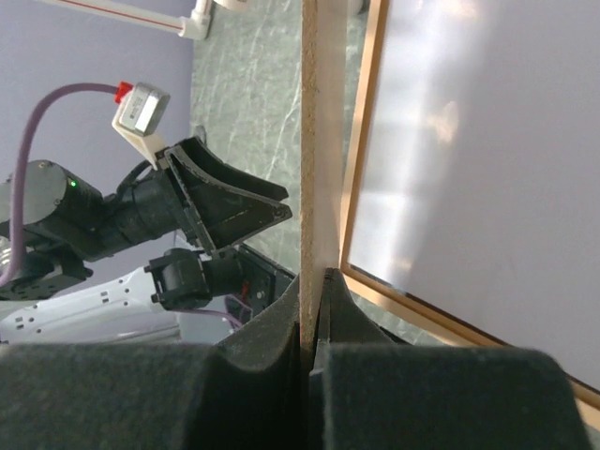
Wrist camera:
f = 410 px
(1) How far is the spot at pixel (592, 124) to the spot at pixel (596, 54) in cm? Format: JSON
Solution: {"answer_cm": 5.0}
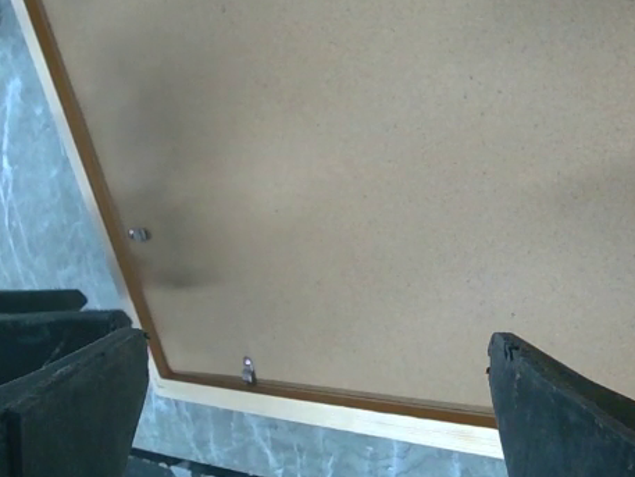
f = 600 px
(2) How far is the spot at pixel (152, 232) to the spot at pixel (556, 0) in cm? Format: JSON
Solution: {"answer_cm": 28.3}
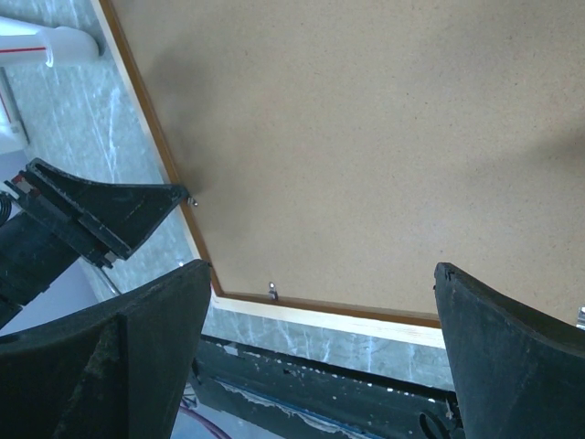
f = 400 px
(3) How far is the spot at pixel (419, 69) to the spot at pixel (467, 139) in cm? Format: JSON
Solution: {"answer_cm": 4.5}
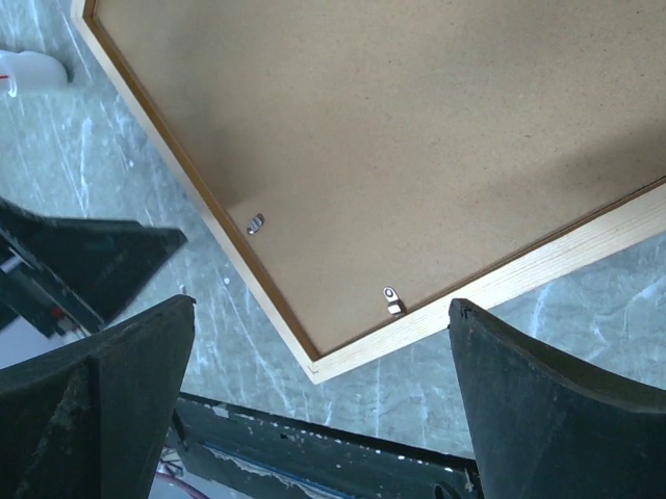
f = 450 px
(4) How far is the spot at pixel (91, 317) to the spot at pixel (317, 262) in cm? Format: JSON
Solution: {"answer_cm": 13.8}
